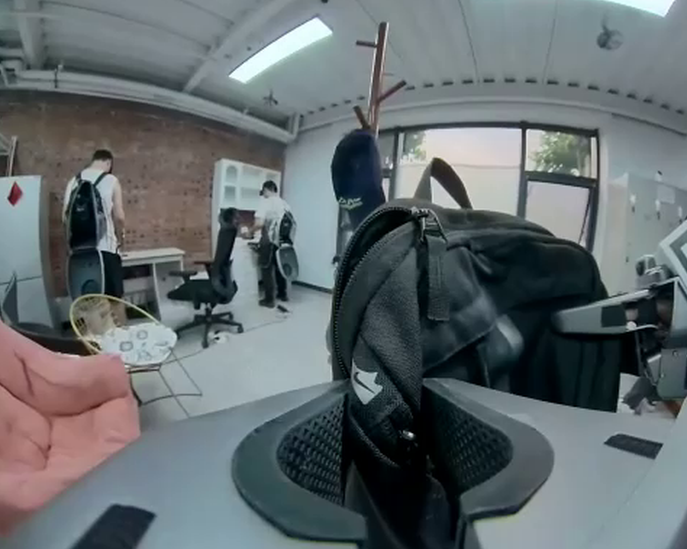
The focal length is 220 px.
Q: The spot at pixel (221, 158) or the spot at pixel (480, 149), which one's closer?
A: The spot at pixel (480, 149)
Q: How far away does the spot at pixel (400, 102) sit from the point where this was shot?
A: 228 centimeters
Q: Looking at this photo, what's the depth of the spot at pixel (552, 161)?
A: 166 centimeters
